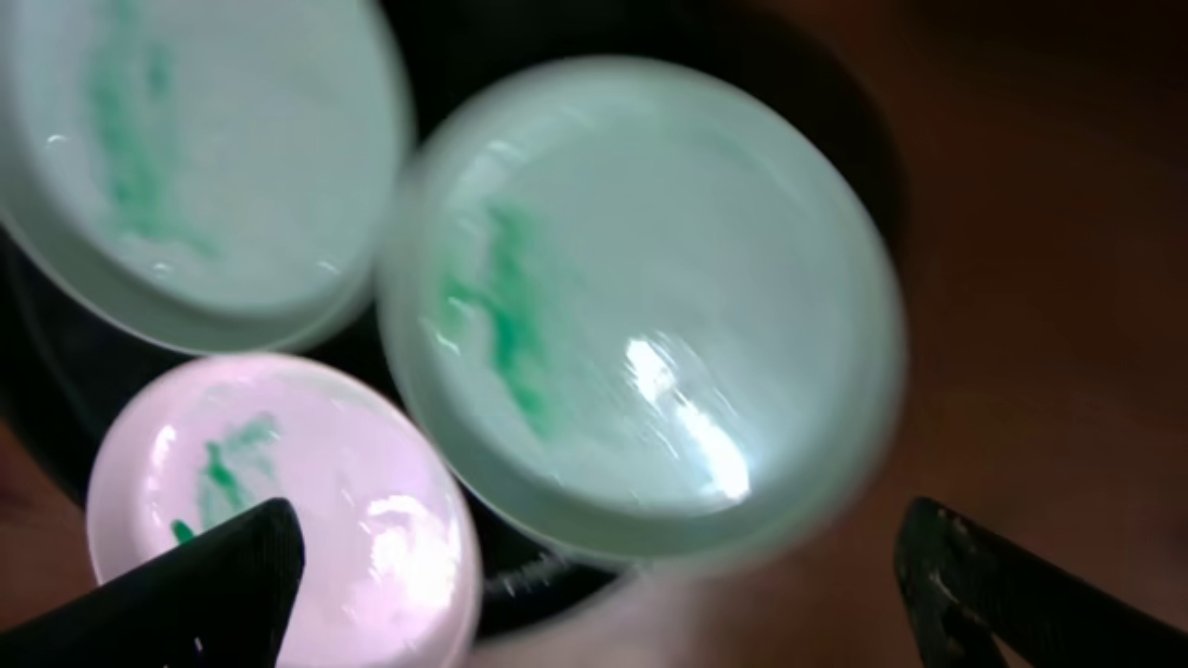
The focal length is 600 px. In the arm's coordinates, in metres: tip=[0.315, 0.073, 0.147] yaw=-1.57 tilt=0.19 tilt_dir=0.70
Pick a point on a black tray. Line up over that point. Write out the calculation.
Black tray: pixel (77, 368)
Where the gripper would land: (637, 317)
Error right in the picture ≈ -0.270 m
Error up in the picture ≈ -0.039 m
Picture right, in the arm's axes = (cos(yaw), sin(yaw)) = (cos(-1.57), sin(-1.57)) = (0.001, -1.000)
Picture up, in the arm's axes = (-sin(yaw), cos(yaw)) = (1.000, 0.001)
Move = error right · picture right + error up · picture up = -0.270 · (0.001, -1.000) + (-0.039) · (1.000, 0.001) = (-0.039, 0.270) m
Target = tip + move = (0.315, 0.073) + (-0.039, 0.270) = (0.276, 0.343) m
Length of the move = √((-0.039)² + 0.270²) = 0.273 m
Lined up before moving (within 0.02 m)? 0.273 ≥ 0.02, so no
